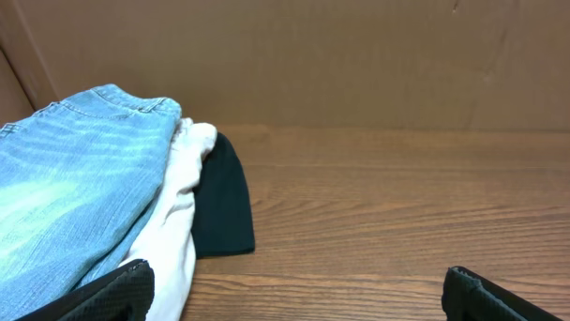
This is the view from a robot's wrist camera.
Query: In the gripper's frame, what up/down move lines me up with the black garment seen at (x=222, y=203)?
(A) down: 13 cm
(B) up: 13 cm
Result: A
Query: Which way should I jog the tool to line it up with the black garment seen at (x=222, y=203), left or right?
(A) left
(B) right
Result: A
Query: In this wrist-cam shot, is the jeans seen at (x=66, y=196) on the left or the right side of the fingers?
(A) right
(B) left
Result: B
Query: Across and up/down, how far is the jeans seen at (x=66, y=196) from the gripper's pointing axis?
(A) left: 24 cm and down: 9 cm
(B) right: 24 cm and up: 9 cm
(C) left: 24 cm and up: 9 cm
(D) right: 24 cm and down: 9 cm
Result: A
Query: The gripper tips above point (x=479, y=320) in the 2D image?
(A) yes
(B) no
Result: A
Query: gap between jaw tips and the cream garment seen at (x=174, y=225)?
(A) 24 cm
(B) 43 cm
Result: A
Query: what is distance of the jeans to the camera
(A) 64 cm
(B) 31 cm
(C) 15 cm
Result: B
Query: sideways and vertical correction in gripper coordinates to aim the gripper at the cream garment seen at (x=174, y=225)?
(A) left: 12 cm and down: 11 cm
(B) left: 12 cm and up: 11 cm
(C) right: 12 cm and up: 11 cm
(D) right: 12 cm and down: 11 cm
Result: A
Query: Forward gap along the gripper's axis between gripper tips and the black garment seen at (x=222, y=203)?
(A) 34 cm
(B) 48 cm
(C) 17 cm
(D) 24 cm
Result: D
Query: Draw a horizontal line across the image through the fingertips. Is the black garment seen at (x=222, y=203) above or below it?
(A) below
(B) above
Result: B
